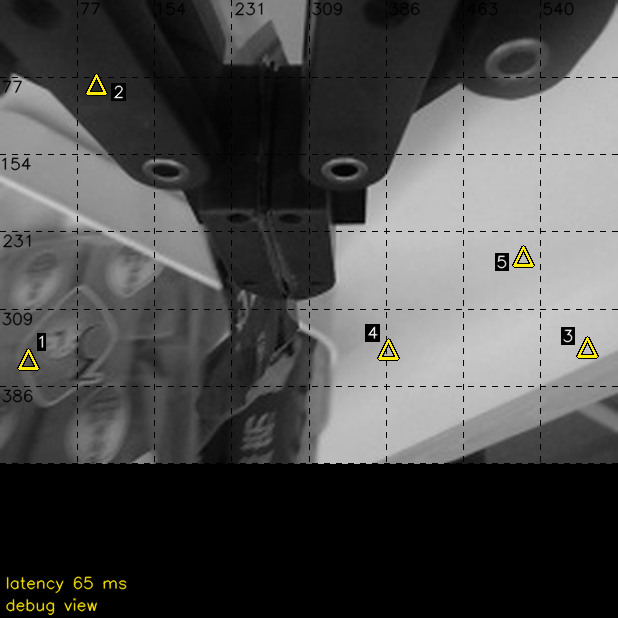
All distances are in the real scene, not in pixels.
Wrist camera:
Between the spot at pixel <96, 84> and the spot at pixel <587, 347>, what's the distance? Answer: The distance from the spot at pixel <96, 84> to the spot at pixel <587, 347> is 36.5 cm.
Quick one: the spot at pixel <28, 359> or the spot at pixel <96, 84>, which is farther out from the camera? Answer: Comparing the spot at pixel <96, 84> with the spot at pixel <28, 359>, the object at greater depth is the spot at pixel <28, 359>.
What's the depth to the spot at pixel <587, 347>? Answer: The camera is separated from the spot at pixel <587, 347> by 34.6 cm.
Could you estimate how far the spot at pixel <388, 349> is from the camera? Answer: From the viewpoint of this photo, the spot at pixel <388, 349> is 37.9 cm away.
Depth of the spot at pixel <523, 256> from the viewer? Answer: In camera coordinates, the spot at pixel <523, 256> has a depth of 29.6 cm.
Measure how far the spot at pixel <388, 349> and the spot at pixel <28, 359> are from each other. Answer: The spot at pixel <388, 349> and the spot at pixel <28, 359> are 22.7 cm apart.
